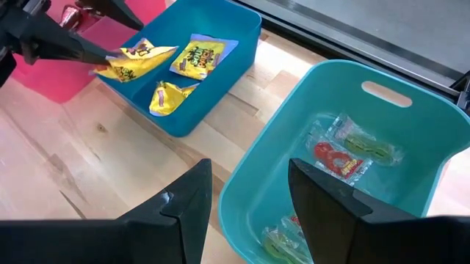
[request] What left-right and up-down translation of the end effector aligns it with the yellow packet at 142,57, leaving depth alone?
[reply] left: 102 millimeters; up: 41 millimeters
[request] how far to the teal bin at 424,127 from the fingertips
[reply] around 207 millimeters
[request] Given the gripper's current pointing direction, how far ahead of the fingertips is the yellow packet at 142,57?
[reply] around 153 millimeters
